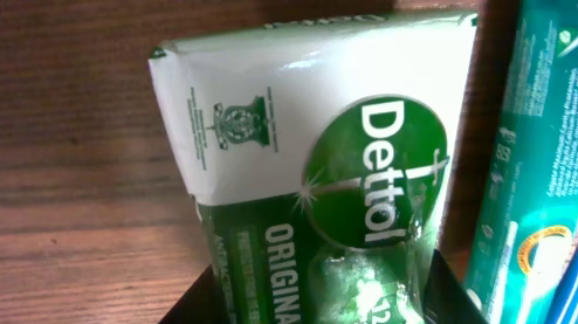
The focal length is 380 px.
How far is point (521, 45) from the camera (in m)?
0.083
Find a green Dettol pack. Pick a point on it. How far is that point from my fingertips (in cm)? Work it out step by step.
Where the fingertips would meet: at (296, 276), depth ≈ 9.5 cm
Green Dettol pack: at (309, 104), depth ≈ 5.7 cm
Ahead = object depth - fingertip depth = 5.7 - 9.5 = -3.8 cm
Right of the fingertips ≈ 0.2 cm
Down from the fingertips ≈ -4.0 cm
Distance = sqrt(ahead^2 + right^2 + down^2) = sqrt((-3.8)^2 + 0.2^2 + (-4.0)^2) = 5.5 cm
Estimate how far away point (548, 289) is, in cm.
9.7
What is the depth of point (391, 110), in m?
0.059
